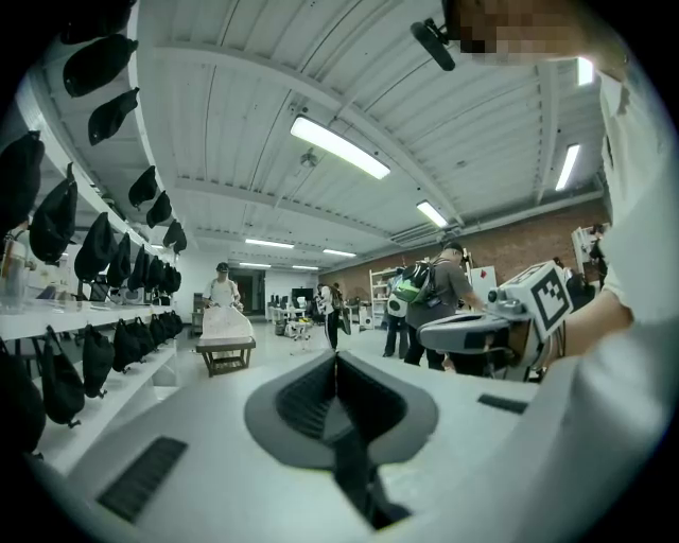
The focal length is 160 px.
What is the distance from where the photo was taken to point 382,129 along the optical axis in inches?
53.25

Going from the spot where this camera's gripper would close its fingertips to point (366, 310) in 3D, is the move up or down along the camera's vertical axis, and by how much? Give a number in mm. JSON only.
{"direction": "down", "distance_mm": 1189}

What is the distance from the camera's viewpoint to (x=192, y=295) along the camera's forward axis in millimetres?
3620

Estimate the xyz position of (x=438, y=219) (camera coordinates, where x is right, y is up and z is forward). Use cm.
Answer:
(200.3, 102.7, 280.3)

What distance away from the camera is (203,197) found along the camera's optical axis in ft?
7.331

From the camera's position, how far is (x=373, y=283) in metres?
4.857

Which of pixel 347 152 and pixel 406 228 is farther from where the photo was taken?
pixel 406 228

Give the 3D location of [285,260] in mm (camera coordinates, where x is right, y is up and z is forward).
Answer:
(-1677, 323, 4989)

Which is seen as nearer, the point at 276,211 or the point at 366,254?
the point at 276,211

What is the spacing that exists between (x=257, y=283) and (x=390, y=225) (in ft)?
15.027

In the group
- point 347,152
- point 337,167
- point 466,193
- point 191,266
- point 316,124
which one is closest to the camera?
point 316,124

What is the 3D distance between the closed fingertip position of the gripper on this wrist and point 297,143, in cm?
223.5

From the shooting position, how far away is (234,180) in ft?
6.763

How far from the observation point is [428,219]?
3.607 metres

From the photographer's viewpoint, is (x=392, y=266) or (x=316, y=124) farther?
(x=392, y=266)

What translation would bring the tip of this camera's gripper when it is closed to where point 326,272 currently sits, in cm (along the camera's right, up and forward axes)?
(-41.6, -0.3, 533.3)

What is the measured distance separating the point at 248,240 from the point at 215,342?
2676mm

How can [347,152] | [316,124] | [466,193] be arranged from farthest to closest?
[466,193] → [347,152] → [316,124]

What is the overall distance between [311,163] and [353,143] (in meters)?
0.491

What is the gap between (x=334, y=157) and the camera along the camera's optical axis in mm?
1884

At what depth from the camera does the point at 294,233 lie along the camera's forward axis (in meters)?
4.225

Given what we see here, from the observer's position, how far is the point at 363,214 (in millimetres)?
3467

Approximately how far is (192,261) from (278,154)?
13.708ft

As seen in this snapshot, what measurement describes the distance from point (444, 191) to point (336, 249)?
318.7cm

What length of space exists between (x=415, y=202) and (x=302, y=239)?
10.152 feet

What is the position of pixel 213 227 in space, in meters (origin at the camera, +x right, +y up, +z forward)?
(-3.125, 1.082, 3.361)

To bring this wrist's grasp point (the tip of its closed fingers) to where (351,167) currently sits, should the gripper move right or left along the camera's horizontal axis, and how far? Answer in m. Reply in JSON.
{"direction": "right", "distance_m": 0.188}
